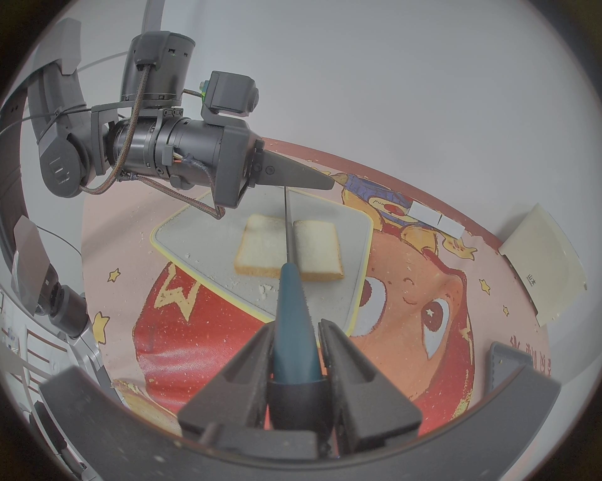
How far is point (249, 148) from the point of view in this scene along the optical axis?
89mm

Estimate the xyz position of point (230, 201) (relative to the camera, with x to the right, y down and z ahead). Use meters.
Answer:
(-0.044, -0.025, 0.095)

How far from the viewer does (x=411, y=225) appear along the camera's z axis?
242mm

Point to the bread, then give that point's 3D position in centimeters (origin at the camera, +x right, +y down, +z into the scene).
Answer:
(316, 247), at (1.7, 0.8, 17.2)

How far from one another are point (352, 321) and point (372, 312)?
0.080ft

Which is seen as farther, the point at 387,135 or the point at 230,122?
the point at 387,135

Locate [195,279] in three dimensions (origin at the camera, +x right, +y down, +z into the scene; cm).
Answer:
(-10.3, 3.8, 14.1)

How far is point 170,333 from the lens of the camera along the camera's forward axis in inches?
3.98

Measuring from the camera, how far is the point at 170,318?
11.0cm

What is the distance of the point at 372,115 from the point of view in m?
0.329

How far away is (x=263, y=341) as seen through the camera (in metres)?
0.071

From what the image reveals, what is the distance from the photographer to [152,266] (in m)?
0.142

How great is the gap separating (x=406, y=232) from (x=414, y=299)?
0.119 metres

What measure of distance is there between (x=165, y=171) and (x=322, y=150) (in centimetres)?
45.5

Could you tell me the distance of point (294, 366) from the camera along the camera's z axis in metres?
0.060

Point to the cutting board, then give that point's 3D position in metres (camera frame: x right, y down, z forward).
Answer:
(194, 238), at (-0.127, -0.003, 0.174)

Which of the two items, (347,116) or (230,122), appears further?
(347,116)

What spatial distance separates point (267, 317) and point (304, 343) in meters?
0.065

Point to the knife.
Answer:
(289,282)

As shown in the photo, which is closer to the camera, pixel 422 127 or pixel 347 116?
pixel 422 127
